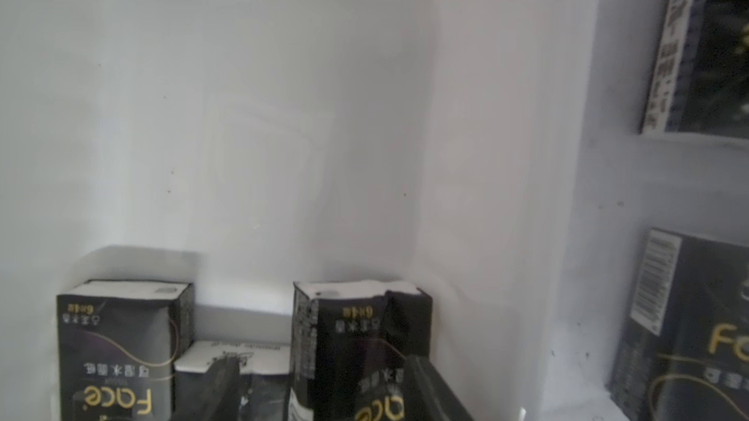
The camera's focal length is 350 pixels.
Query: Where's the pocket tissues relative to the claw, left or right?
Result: left
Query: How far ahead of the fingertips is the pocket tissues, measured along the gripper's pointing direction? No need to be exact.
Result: ~23mm
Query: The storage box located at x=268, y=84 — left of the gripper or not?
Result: yes
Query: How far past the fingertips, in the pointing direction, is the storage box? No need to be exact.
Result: ~77mm
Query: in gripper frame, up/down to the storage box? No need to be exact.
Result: 58mm up
